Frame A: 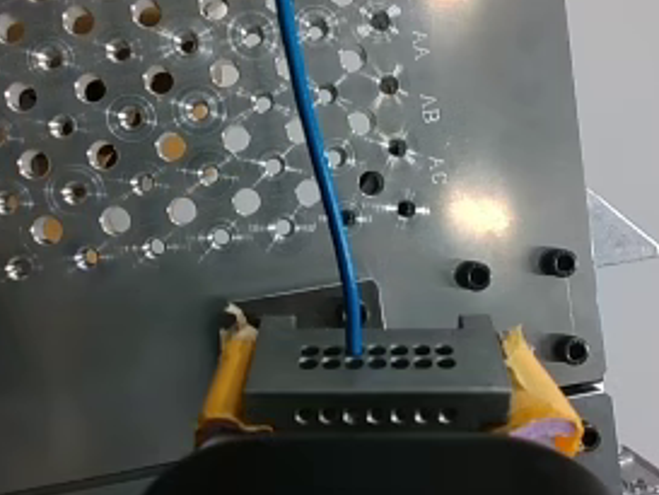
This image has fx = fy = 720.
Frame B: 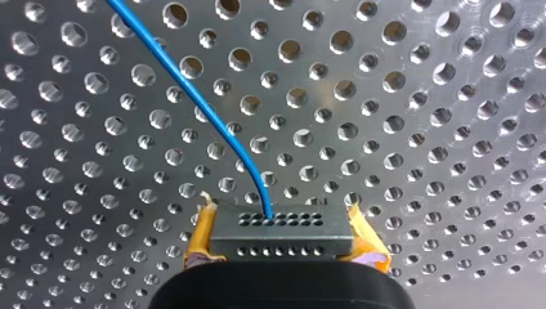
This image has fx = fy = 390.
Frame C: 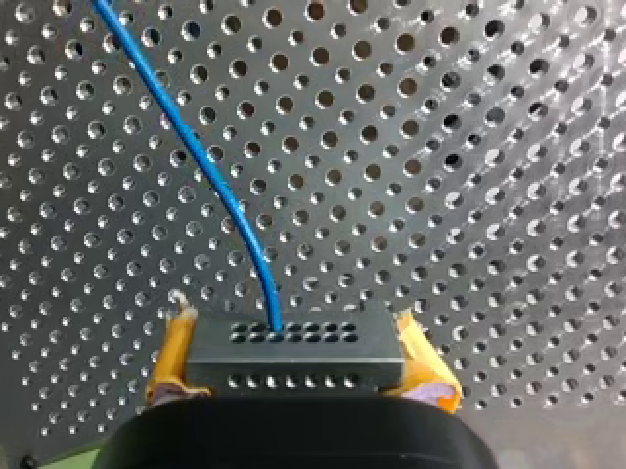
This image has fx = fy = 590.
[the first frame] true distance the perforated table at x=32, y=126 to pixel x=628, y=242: 203 millimetres
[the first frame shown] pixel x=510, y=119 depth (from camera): 236 millimetres
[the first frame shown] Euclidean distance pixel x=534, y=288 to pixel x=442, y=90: 72 millimetres
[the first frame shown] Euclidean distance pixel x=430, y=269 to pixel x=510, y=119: 56 millimetres
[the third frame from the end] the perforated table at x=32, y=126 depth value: 222 millimetres
